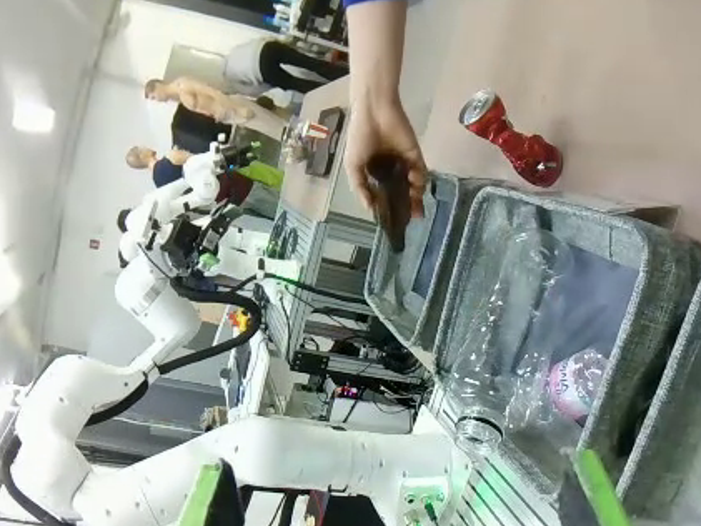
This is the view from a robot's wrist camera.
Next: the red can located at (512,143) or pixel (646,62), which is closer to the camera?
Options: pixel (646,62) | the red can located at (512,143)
pixel (646,62)
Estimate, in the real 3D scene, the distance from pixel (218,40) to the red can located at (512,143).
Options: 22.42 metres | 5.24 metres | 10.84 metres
5.24 metres
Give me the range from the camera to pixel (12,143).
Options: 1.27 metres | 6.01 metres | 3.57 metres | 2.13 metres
3.57 metres
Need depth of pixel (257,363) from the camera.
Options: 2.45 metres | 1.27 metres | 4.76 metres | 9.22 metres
2.45 metres
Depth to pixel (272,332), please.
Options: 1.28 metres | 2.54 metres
2.54 metres
